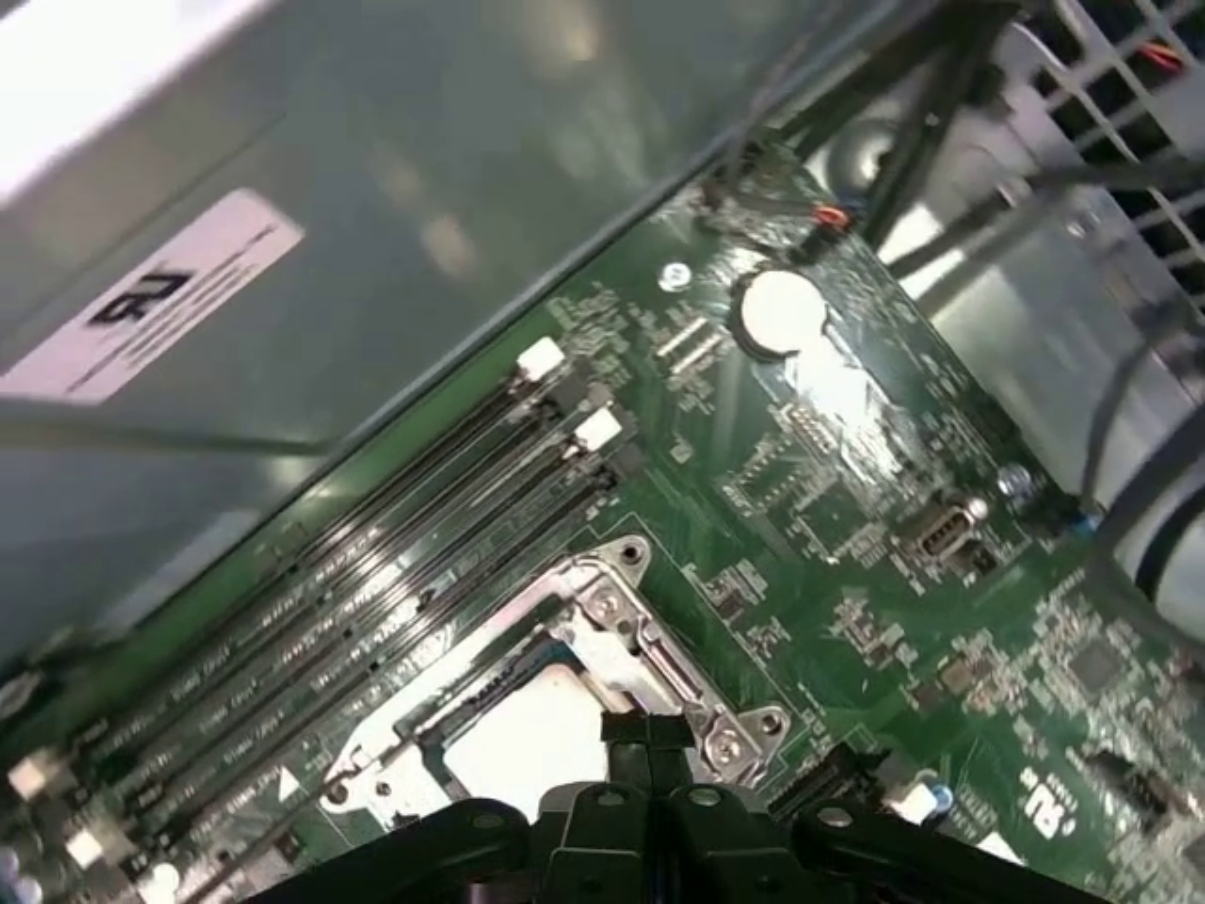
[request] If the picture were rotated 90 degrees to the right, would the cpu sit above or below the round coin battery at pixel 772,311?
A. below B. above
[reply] B
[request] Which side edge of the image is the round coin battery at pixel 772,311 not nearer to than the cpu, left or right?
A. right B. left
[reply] B
